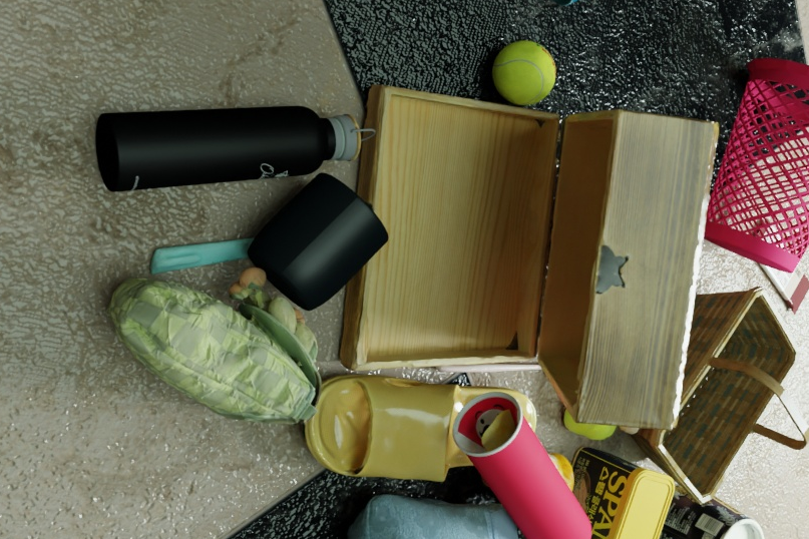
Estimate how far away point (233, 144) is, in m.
0.747
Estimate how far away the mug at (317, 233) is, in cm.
81.7
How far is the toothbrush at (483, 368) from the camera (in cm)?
101.3
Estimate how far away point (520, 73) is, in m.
0.910
